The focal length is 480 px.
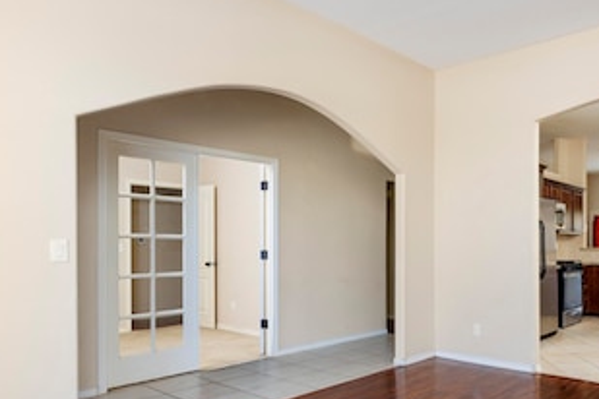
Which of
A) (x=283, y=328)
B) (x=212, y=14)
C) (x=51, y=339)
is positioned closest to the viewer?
(x=51, y=339)

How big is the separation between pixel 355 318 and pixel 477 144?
2.78 metres

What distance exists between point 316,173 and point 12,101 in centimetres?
346

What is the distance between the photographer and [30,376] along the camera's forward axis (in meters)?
2.82

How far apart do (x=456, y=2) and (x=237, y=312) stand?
463cm

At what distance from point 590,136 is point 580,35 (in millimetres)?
3337

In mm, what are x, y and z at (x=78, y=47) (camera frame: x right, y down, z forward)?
(-1131, -803, 3090)

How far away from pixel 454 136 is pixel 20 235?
379 cm

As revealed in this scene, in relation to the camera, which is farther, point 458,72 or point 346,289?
point 346,289

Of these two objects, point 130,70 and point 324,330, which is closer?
point 130,70

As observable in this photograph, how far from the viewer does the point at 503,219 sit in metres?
4.41

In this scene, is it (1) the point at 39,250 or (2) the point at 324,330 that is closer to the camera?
(1) the point at 39,250

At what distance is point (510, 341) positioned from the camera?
13.9 feet

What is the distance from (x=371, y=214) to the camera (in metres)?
6.53

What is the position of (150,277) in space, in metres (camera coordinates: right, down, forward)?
(-1.25, 0.74, 4.71)

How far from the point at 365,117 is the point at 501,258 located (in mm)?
1884

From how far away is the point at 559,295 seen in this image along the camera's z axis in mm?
6195

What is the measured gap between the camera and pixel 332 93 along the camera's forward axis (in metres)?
4.27

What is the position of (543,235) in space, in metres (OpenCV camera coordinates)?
(3.10, 0.44, 5.54)

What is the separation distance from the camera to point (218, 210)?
675 cm

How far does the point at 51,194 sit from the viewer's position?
2.96 metres

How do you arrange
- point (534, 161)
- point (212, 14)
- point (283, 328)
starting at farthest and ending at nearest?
1. point (283, 328)
2. point (534, 161)
3. point (212, 14)

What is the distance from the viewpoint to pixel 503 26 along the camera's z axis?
4.00 metres
